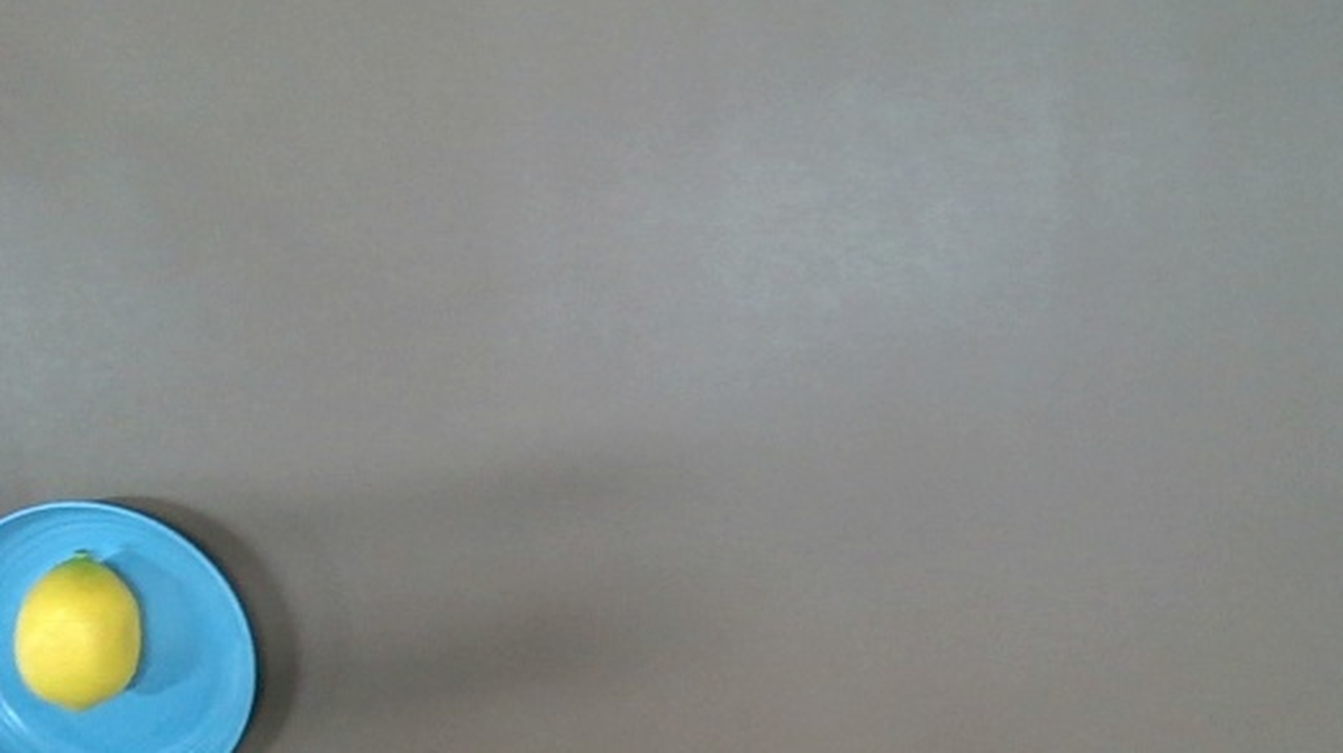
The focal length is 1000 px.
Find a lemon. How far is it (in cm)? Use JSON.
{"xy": [75, 636], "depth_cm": 55.0}
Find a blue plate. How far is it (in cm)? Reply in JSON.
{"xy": [180, 728], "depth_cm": 61.1}
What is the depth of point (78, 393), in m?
0.59
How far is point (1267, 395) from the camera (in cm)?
59.4
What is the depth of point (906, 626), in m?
0.62
